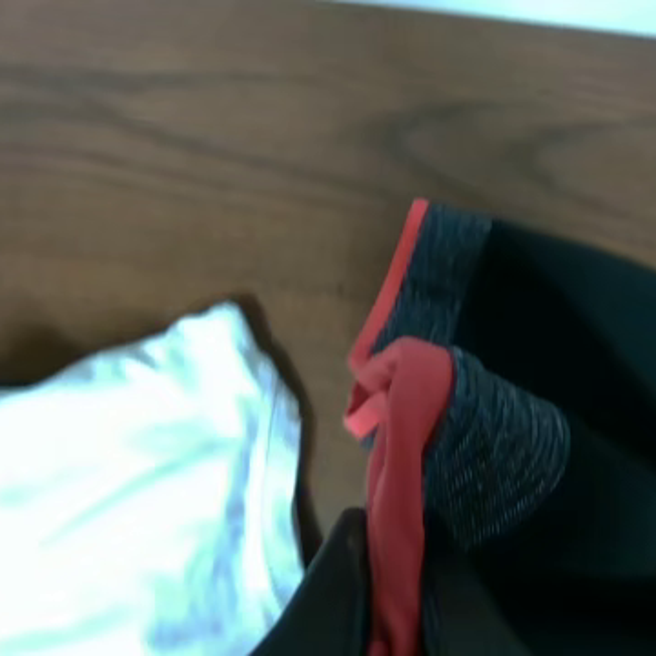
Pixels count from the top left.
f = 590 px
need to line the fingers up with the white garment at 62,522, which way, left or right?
left
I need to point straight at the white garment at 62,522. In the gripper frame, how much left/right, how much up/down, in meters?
0.134 meters to the left; 0.104 meters down
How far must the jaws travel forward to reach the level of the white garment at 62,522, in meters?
0.109 meters
